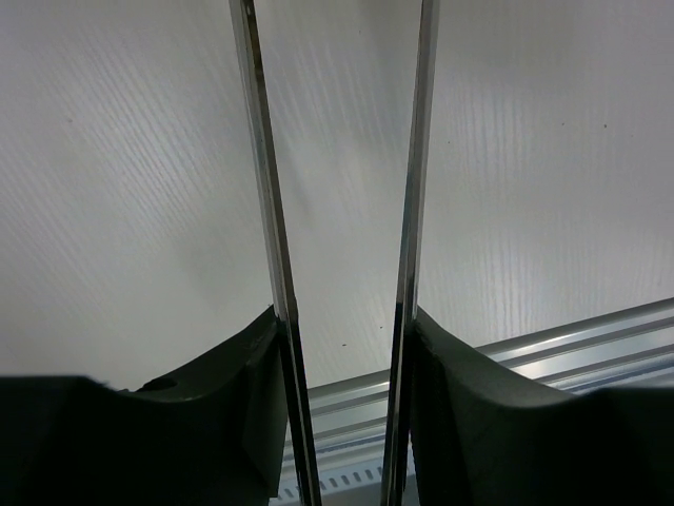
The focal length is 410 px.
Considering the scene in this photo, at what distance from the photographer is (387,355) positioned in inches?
11.31

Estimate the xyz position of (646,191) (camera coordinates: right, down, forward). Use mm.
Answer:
(171, -35, 229)

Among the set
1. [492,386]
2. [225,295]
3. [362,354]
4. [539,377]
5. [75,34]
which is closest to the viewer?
[492,386]

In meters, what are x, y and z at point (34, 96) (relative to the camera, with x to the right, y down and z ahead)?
(-0.136, -0.069, 0.180)

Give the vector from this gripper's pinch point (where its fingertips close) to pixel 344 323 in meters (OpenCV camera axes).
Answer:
(0.001, 0.026, 0.118)

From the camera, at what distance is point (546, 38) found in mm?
182

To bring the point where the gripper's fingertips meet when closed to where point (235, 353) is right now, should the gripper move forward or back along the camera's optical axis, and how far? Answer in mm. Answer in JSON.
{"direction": "back", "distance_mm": 55}

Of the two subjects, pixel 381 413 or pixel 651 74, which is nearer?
pixel 651 74

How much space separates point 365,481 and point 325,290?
0.733 feet

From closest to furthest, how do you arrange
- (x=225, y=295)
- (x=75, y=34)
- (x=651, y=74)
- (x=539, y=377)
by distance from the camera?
(x=75, y=34) < (x=651, y=74) < (x=225, y=295) < (x=539, y=377)

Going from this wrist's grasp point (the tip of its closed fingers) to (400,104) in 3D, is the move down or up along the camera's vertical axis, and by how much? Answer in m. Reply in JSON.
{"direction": "up", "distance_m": 0.089}

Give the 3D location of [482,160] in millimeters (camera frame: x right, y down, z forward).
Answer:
(73, -48, 212)

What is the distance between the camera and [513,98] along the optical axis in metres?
0.195

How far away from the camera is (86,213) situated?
0.697 ft

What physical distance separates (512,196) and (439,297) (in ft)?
0.251

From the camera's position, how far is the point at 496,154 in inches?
8.30

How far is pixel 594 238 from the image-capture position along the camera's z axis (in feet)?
0.804

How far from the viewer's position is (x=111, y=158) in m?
0.198

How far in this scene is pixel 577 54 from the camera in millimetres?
186

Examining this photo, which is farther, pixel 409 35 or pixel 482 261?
pixel 482 261

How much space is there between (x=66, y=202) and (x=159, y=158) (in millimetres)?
57

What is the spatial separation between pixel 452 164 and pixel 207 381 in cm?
17.3

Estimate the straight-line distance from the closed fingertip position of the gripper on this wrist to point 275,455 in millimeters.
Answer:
61

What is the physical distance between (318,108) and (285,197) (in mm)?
49

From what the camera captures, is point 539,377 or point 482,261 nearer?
point 482,261

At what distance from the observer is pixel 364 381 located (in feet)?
0.985

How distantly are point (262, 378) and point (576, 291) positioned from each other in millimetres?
248
